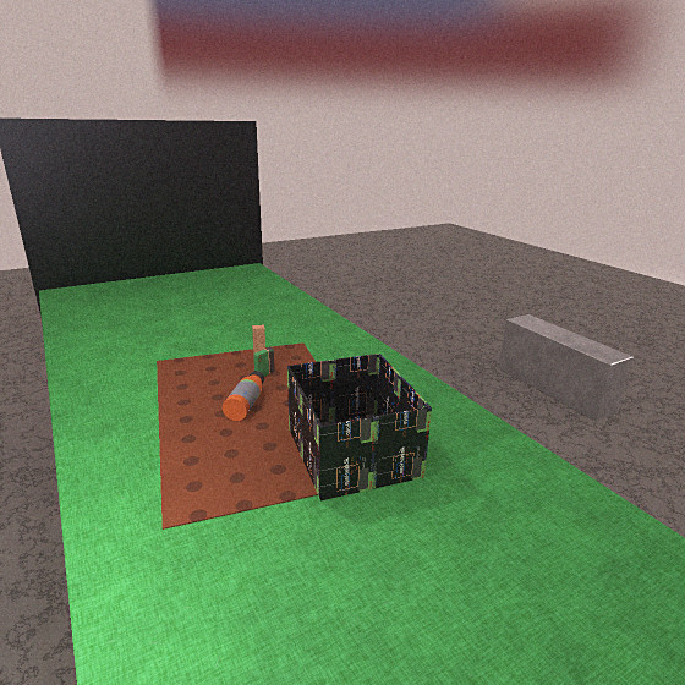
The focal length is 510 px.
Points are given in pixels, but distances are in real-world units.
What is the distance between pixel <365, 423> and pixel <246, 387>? 11.8 in
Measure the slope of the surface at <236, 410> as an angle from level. 90 degrees
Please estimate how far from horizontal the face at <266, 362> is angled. 90 degrees
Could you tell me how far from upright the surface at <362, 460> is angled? 0 degrees
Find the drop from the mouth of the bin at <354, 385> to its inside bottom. 4.6 in
